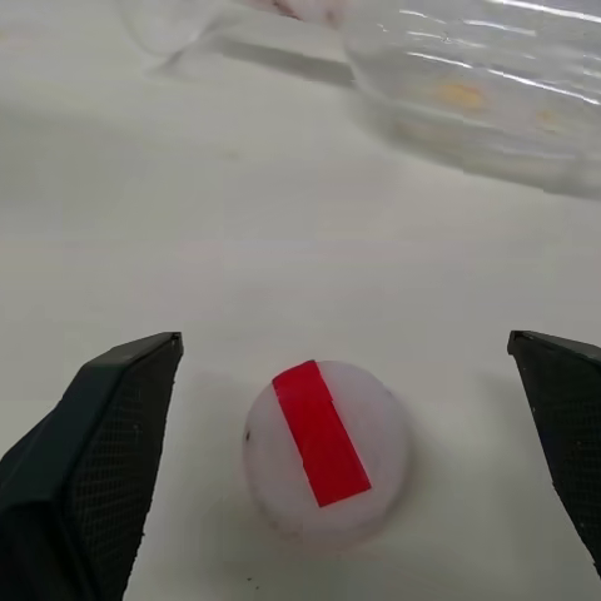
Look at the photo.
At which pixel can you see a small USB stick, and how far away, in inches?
I can't tell, because I don't see any small USB stick.
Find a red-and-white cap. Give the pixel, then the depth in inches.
x=324, y=451, 3.8 inches
